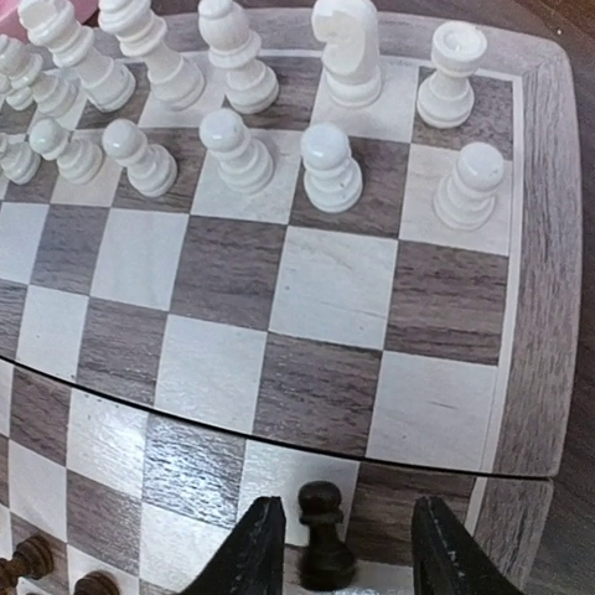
### Please say distance from gripper finger tip until the dark pawn at pixel (327, 567). [centimeters] No need to be exact.
2

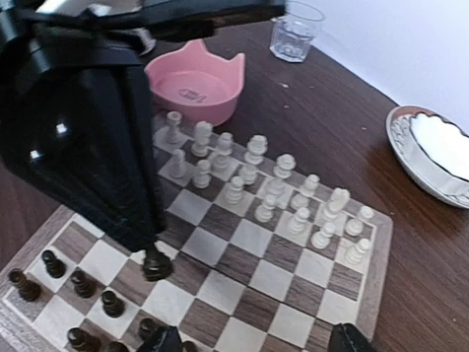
### Please say distance from gripper finger tip until the pink cat-eared bowl at pixel (198, 83). [centimeters] No need to be exact.
40

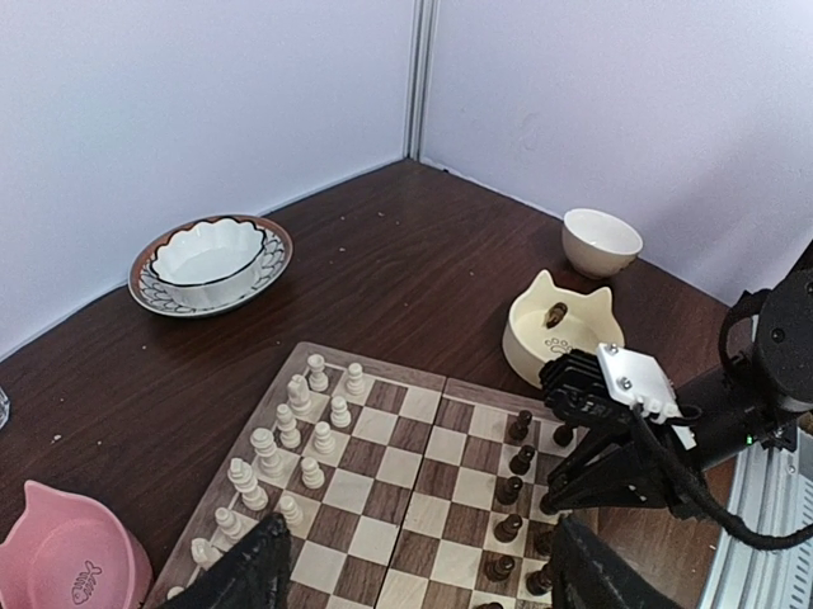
### Please say distance from gripper finger tip until the pink bowl at pixel (80, 552). [centimeters] No need to be exact.
32

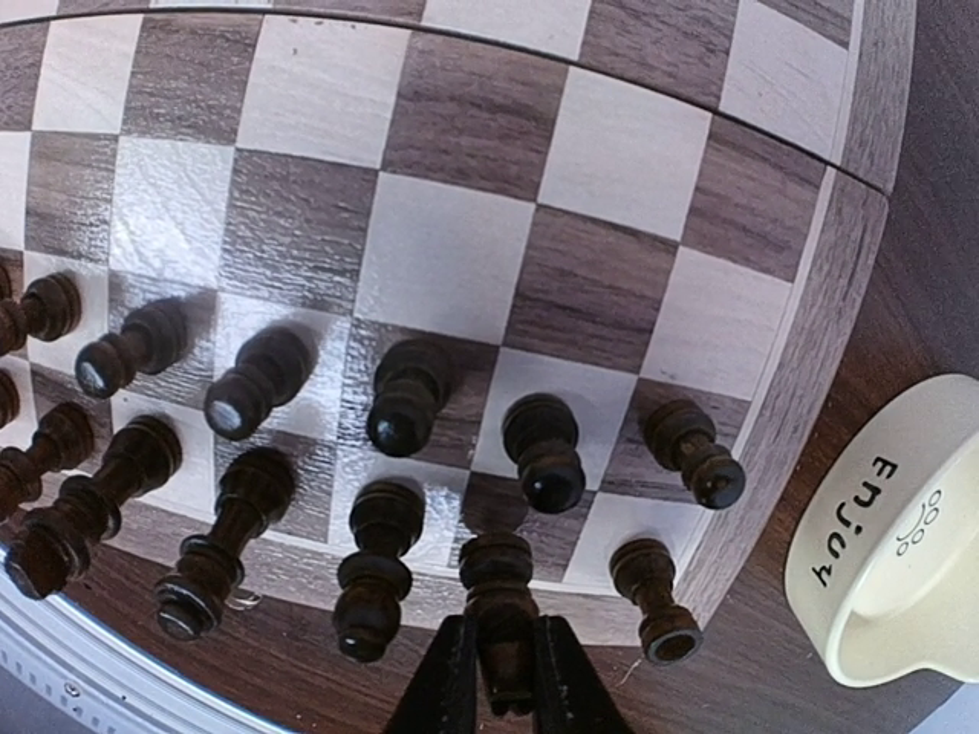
### Please say distance from gripper finger tip until the white bowl at pixel (884, 526). [centimeters] No need to be exact.
12

